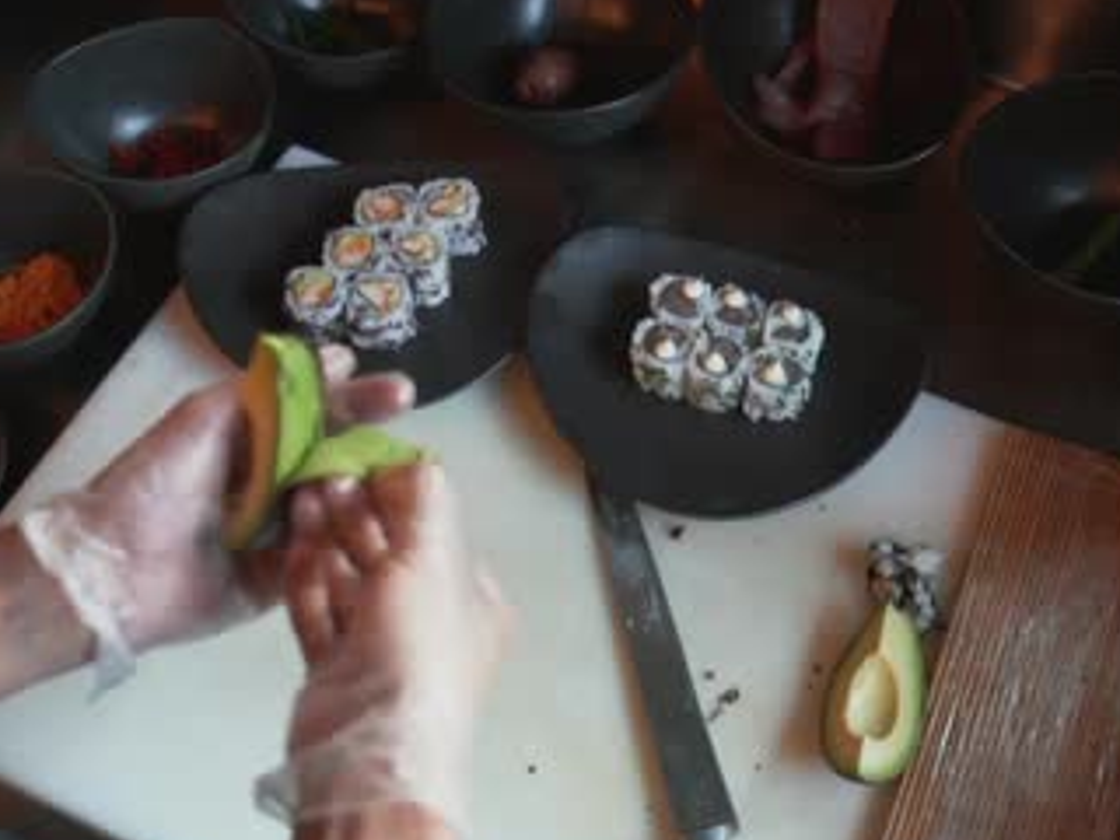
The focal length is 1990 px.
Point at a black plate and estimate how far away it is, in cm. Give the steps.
Pixel: (684, 432)
Edges: (530, 341), (901, 418)
Apparent size = √((901 - 530)² + (418 - 341)²) = 379 px
Actual size ≈ 20.8 cm
Depth = focal length · actual size / apparent size = 1990 · 20.8 / 379 = 109.2 cm
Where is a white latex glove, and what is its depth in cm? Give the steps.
Pixel: (176, 523)
Edges: (78, 614), (355, 365)
Apparent size = √((355 - 78)² + (614 - 365)²) = 372 px
Actual size ≈ 17.0 cm
Depth = focal length · actual size / apparent size = 1990 · 17.0 / 372 = 90.9 cm
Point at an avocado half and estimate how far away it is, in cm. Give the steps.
Pixel: (295, 435)
Edges: (253, 544), (313, 351)
Apparent size = √((313 - 253)² + (544 - 351)²) = 202 px
Actual size ≈ 8.9 cm
Depth = focal length · actual size / apparent size = 1990 · 8.9 / 202 = 87.7 cm
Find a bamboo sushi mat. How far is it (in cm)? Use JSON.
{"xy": [1072, 712], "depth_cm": 99.4}
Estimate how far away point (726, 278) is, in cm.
112.5
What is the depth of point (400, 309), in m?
1.097
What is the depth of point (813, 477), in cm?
106.4
